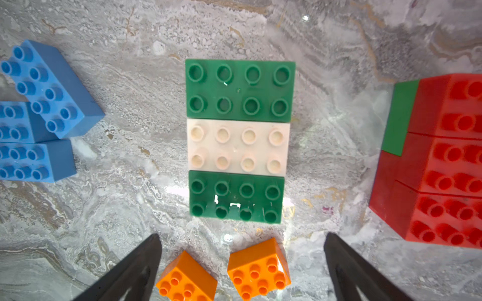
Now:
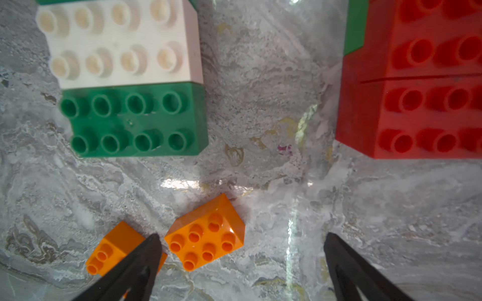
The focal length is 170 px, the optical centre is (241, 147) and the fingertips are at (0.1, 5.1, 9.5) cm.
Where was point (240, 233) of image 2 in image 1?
[288, 273]
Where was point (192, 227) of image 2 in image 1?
[252, 266]
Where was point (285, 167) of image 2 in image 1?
[326, 223]
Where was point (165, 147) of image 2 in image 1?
[261, 219]
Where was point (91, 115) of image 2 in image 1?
[211, 192]
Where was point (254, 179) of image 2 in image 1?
[300, 229]
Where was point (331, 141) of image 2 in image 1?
[364, 207]
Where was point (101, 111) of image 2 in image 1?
[220, 191]
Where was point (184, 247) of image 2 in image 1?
[244, 281]
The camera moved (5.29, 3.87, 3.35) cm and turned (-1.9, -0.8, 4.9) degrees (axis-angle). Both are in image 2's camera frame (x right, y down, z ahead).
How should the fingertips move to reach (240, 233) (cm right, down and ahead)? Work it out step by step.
Same point in image 1: (288, 273)
Lens distortion: small
Corrected for the turn = (288, 273) rotated by (1.9, 0.8, -4.9) degrees = (300, 261)
Shift in x = 300 - 240 = 60 px
Pixels from centre = 300 - 241 = 59 px
Depth = (focal length × move right - pixels from centre × move ahead) / shift = (170 × 5.29 - 59 × 3.35) / 60 = (899.3 - 197.65) / 60 = 701.65 / 60 = 11.7 cm
Right of the camera ≈ -0.1 cm
Down from the camera ≈ 5.6 cm
From the fingertips = (right, down, depth) - fingertips = (-0.1, 5.6, 11.7) - (0.1, 5.1, 9.5) = (-0.2, 0.5, 2.2) cm
Is that point where the fingertips would close? no
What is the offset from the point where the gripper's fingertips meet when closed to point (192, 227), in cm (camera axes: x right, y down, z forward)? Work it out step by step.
Same point in image 1: (252, 266)
Lens distortion: small
Corrected for the turn = (252, 266) rotated by (1.9, 0.8, -4.9) degrees = (264, 257)
Shift in x = 264 - 192 = 72 px
Pixels from centre = 264 - 241 = 23 px
Depth = (focal length × move right - pixels from centre × move ahead) / shift = (170 × 5.29 - 23 × 3.35) / 72 = (899.3 - 77.05) / 72 = 822.25 / 72 = 11.4 cm
Right of the camera ≈ -3.3 cm
Down from the camera ≈ 5.0 cm
From the fingertips = (right, down, depth) - fingertips = (-3.3, 5.0, 11.4) - (0.1, 5.1, 9.5) = (-3.4, -0.1, 1.9) cm
Is that point where the fingertips would close? no
